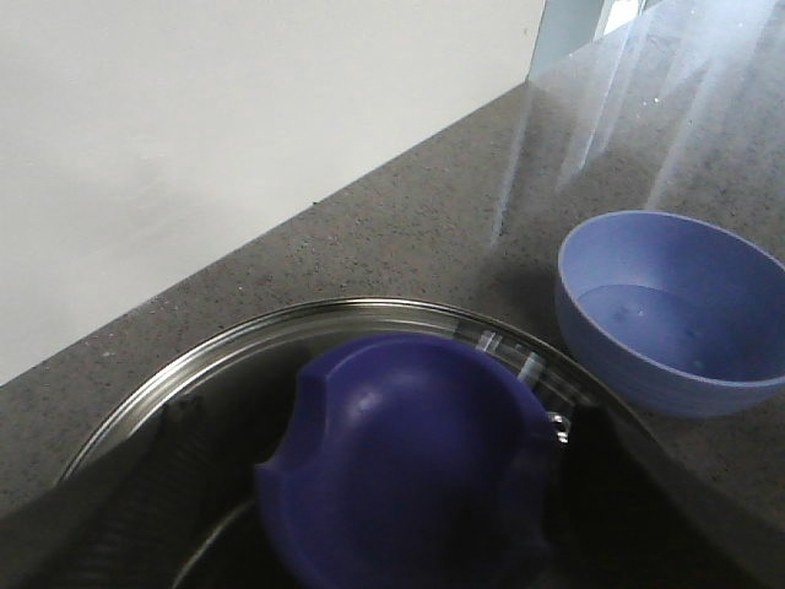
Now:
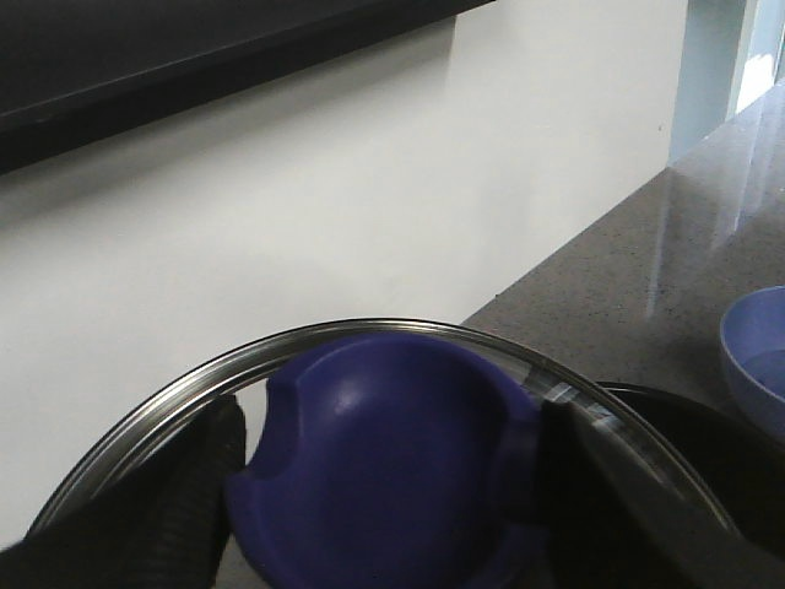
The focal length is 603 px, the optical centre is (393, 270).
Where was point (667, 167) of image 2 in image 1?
[527, 80]
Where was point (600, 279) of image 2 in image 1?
[437, 193]
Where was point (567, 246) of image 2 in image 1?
[406, 153]
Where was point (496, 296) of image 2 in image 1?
[313, 204]
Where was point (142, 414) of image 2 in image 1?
moved
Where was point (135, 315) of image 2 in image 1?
out of view
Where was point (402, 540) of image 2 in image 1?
moved
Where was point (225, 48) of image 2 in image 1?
out of view
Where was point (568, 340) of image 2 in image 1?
[390, 261]
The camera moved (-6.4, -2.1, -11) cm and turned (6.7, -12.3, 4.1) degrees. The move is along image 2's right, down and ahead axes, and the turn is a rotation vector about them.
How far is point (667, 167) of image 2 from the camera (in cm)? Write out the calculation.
In image 1: (527, 80)
Lens distortion: small
Without the rotation = (527, 80) rotated by (-6.7, 12.3, -4.1) degrees = (653, 131)
Disparity in y = 131 - 167 = -36 px
Pixels from centre = 131 - 270 = -139 px
Depth = (focal length * move down - pixels from centre * move ahead) / disparity = (603 * (-2.1) - (-139) * (-11)) / (-36) = (-1266.3 - 1529) / (-36) = -2795.3 / (-36) = 77.6 cm
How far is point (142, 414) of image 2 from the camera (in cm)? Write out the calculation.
In image 1: it moved, so can't triangulate
Depth ≈ 17.7 cm
